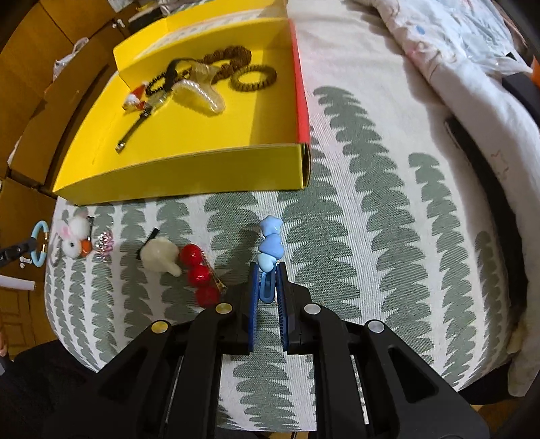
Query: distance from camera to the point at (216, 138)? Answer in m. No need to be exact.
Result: Around 0.19 meters.
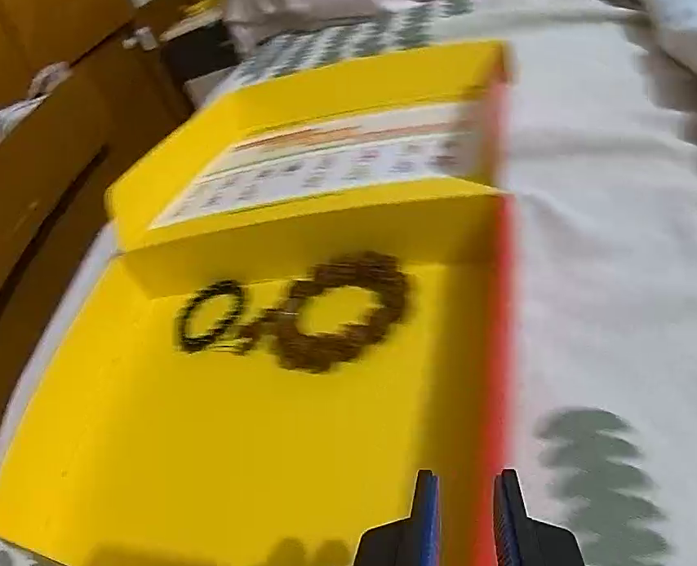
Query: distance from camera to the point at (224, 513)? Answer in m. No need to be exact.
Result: Around 0.25 meters.
